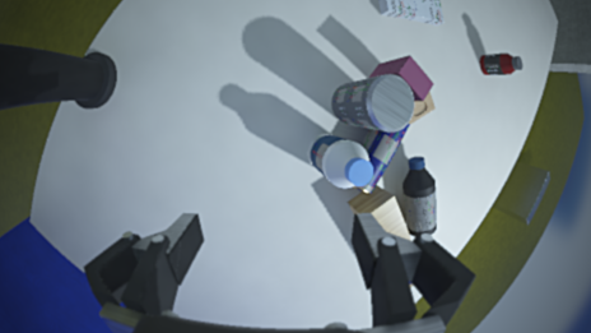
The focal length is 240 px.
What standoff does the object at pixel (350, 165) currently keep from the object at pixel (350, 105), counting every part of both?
1 inch
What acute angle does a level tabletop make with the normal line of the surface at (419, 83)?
89 degrees
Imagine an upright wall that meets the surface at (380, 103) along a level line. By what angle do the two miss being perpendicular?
0 degrees
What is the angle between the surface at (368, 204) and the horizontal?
89 degrees
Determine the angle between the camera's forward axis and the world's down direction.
17 degrees
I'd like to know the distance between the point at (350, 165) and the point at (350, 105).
3 inches
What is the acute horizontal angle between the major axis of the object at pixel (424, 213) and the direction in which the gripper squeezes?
73 degrees
